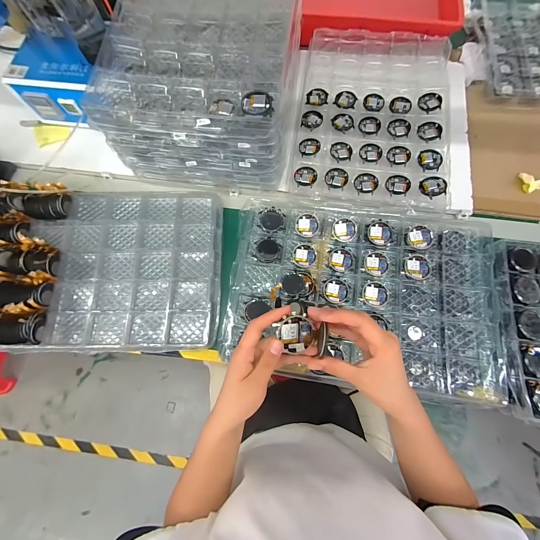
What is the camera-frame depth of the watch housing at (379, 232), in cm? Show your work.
Opposite edges: (366, 233), (392, 233)
True size across the view ≈ 4.8 cm
Size in pixels = 392 − 366 = 26 px
Focal length ≈ 260 px
Depth = focal length × true size ÷ size in pixels = 260 × 4.8 ÷ 26 = 48.0 cm
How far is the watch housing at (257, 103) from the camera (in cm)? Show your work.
Opposite edges: (241, 103), (272, 103)
True size across the view ≈ 4.6 cm
Size in pixels = 272 − 241 = 31 px
Depth = focal length × true size ÷ size in pixels = 260 × 4.6 ÷ 31 = 38.6 cm
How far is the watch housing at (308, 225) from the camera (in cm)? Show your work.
Opposite edges: (307, 213), (307, 237)
True size across the view ≈ 4.5 cm
Size in pixels = 237 − 213 = 24 px
Depth = focal length × true size ÷ size in pixels = 260 × 4.5 ÷ 24 = 48.8 cm
